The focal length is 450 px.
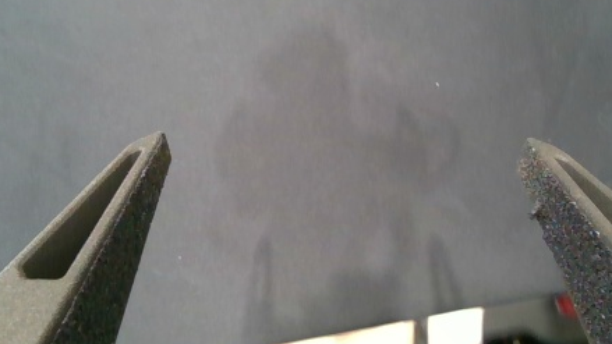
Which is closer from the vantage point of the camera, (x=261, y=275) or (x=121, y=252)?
(x=121, y=252)

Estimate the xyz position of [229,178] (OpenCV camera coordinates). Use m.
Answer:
(-0.050, 0.004, 0.294)

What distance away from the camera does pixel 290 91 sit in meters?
0.30

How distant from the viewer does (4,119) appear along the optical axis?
316 mm

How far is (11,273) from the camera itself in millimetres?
76

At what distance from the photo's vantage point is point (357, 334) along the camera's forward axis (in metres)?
0.27

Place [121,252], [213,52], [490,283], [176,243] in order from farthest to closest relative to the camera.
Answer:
[213,52], [176,243], [490,283], [121,252]

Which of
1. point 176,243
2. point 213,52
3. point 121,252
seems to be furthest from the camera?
point 213,52

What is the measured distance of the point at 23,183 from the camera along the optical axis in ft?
1.00

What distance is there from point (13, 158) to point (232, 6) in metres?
0.18

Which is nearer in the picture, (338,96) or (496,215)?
(496,215)

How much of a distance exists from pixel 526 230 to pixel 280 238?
14.9 centimetres

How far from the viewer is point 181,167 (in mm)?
299

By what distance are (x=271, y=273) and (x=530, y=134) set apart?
183 mm

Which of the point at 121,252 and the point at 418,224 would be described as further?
the point at 418,224

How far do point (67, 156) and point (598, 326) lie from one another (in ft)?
1.02

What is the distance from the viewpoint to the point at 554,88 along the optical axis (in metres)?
0.28

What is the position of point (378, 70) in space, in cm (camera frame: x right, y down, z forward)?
(4.8, -6.8, 29.8)

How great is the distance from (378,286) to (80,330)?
218 mm

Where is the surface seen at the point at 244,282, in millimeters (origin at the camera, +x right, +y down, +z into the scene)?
(-38, 68, 281)

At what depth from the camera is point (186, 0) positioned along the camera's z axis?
1.055 feet

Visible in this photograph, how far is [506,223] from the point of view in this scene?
0.894 feet

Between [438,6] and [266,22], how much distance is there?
117 mm
